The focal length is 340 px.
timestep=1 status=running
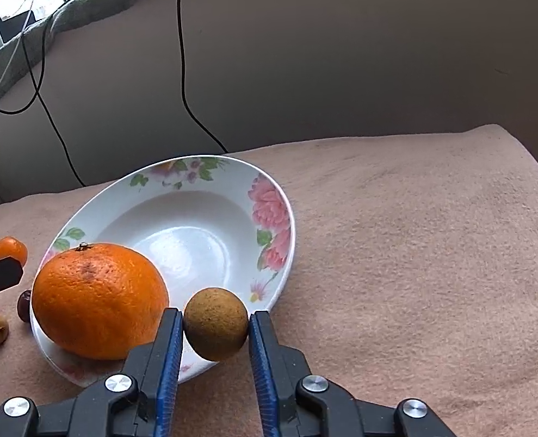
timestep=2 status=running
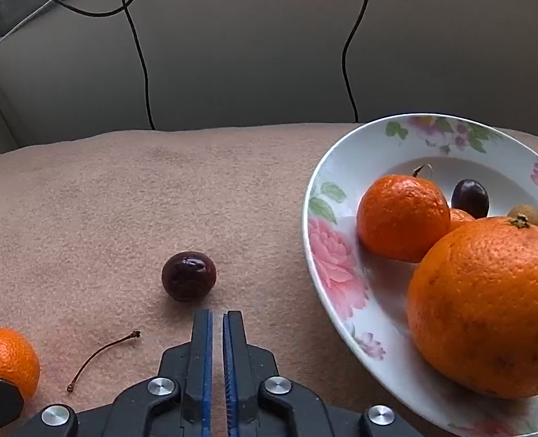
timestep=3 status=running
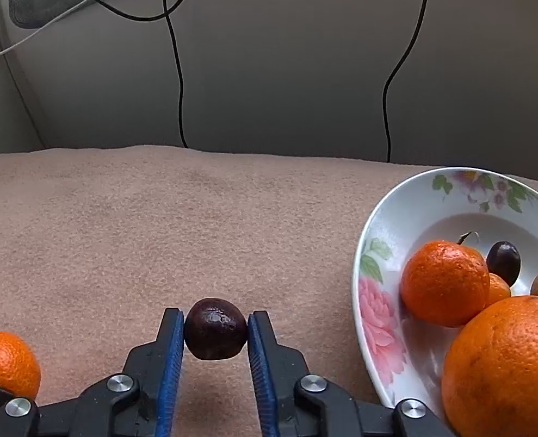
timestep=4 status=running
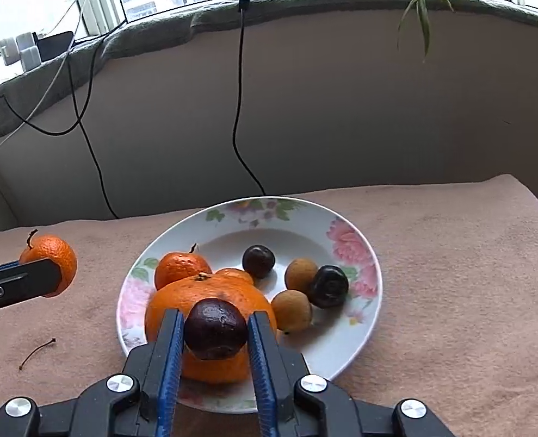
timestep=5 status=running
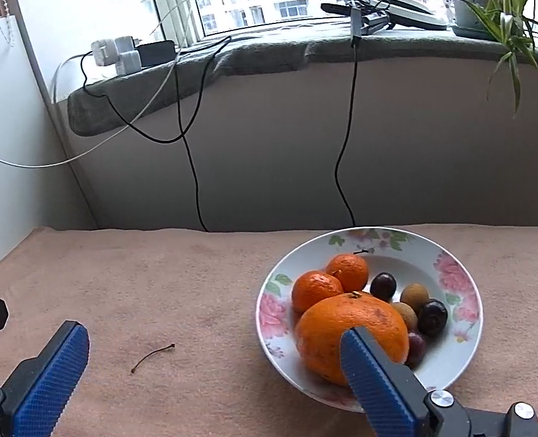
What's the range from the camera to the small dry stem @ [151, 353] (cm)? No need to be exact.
~26 cm
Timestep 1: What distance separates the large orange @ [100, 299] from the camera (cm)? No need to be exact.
~13 cm
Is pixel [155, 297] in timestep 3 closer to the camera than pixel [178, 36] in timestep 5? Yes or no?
yes
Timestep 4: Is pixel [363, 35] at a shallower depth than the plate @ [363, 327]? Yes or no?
no
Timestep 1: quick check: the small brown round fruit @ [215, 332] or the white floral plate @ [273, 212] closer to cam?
the small brown round fruit
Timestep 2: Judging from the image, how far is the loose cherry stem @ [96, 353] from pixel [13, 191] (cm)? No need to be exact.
~18 cm
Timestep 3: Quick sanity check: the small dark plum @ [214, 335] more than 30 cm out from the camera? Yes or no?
no
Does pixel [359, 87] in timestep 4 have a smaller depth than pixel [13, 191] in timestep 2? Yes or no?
no
